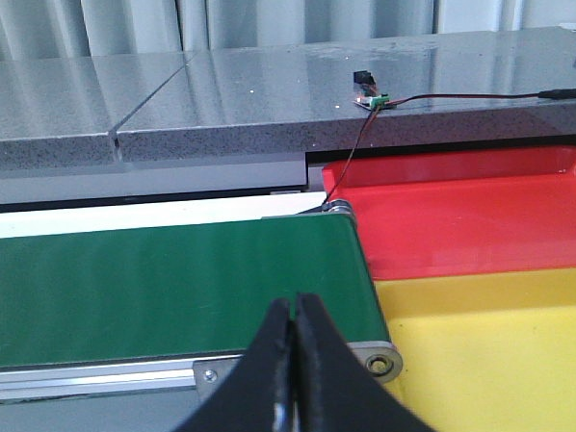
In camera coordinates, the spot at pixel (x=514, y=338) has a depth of 352 millimetres.
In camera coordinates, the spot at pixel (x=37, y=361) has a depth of 270 millimetres.
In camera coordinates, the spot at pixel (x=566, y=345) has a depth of 342 millimetres.
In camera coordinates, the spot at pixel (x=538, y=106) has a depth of 542 millimetres.
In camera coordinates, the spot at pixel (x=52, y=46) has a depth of 1150 millimetres.
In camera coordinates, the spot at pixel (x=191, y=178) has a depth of 593 millimetres.
